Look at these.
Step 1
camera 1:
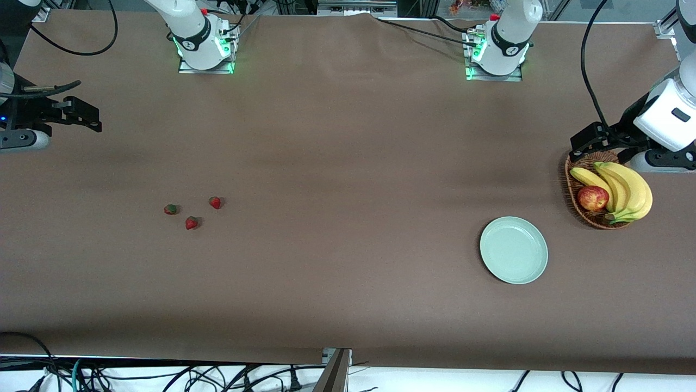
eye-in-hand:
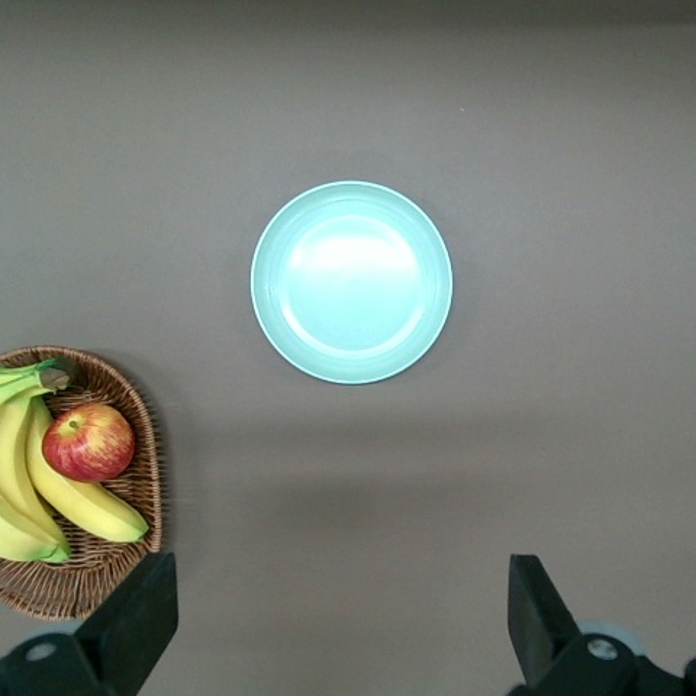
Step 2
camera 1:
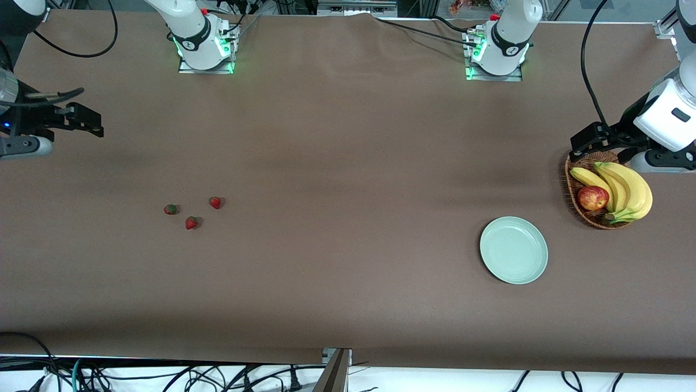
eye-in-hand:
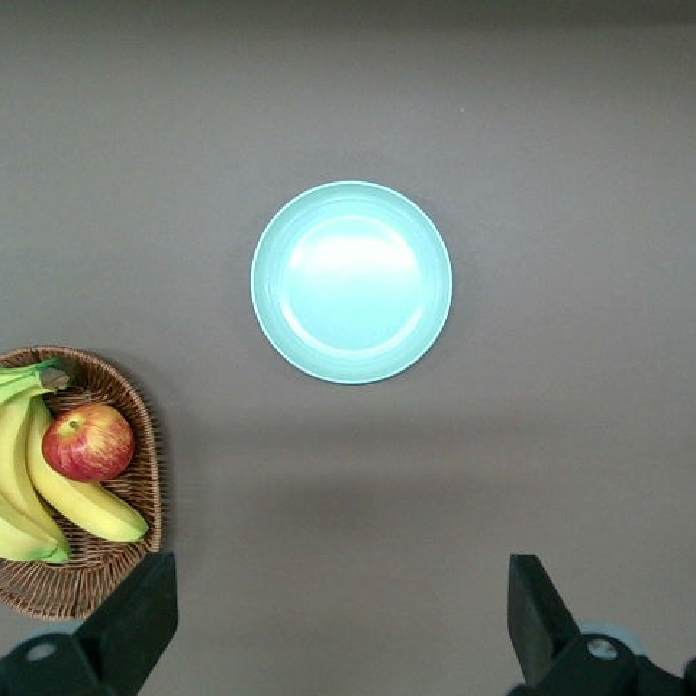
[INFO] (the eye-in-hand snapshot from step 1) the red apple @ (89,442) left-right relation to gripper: left
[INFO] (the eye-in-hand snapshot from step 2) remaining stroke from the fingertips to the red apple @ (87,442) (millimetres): 348
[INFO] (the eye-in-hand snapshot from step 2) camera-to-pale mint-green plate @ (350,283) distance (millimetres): 571
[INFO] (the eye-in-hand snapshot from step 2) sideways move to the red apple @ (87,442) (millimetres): left 260
